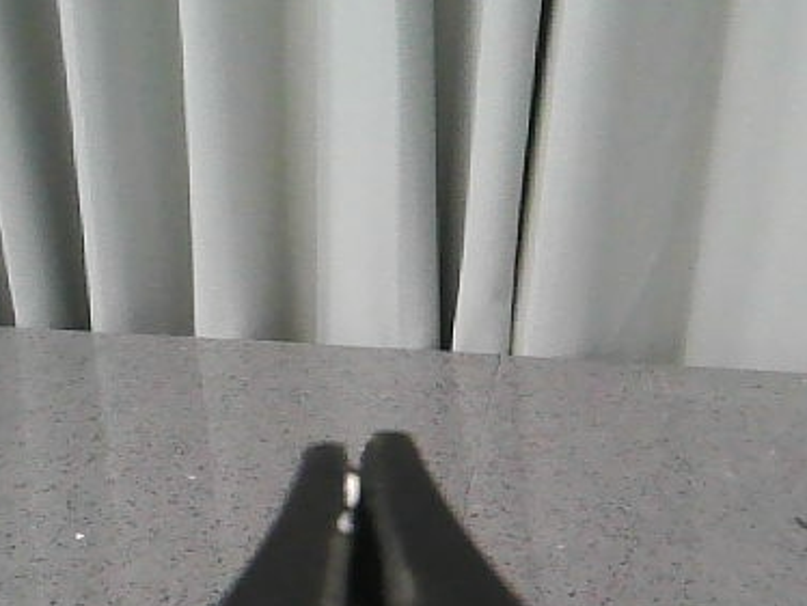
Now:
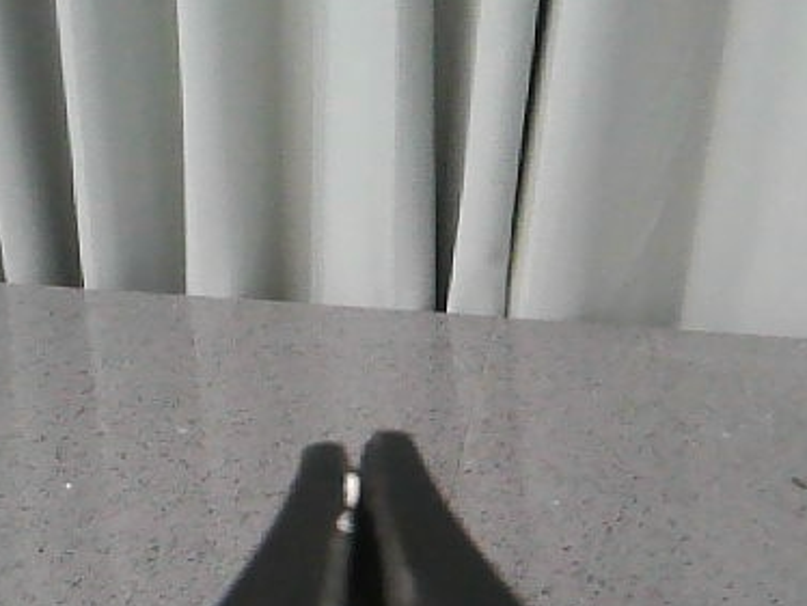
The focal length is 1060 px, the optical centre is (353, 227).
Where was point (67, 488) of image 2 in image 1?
[79, 538]
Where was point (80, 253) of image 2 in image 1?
[89, 294]
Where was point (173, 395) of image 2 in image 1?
[182, 440]
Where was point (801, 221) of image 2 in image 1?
[801, 256]
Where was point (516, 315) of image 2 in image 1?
[520, 354]
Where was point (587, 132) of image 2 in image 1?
[587, 172]
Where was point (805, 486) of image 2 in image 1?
out of view
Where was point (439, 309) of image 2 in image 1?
[444, 348]
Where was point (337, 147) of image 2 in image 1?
[340, 190]
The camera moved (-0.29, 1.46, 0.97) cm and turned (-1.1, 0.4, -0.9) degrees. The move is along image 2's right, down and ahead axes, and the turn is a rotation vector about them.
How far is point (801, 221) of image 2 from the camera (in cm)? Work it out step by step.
In image 1: (801, 256)
Lens distortion: small
With the camera's turn undone = (801, 256) rotated by (1.1, -0.4, 0.9) degrees = (792, 243)
Parallax in y = 243 − 221 = 22 px
Pixels from centre = 243 − 227 = 16 px
Depth = (focal length × move down − pixels from centre × move ahead) / parallax = (1060 × 1.46 − 16 × 0.97) / 22 = (1547.6 − 15.52) / 22 = 1532.08 / 22 = 69.6 cm
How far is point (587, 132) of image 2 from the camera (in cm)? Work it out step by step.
In image 1: (587, 172)
Lens distortion: small
With the camera's turn undone = (587, 172) rotated by (1.1, -0.4, 0.9) degrees = (581, 155)
Parallax in y = 155 − 132 = 23 px
Pixels from centre = 155 − 227 = -72 px
Depth = (focal length × move down − pixels from centre × move ahead) / parallax = (1060 × 1.46 − (-72) × 0.97) / 23 = (1547.6 − (-69.84)) / 23 = 1617.44 / 23 = 70.3 cm
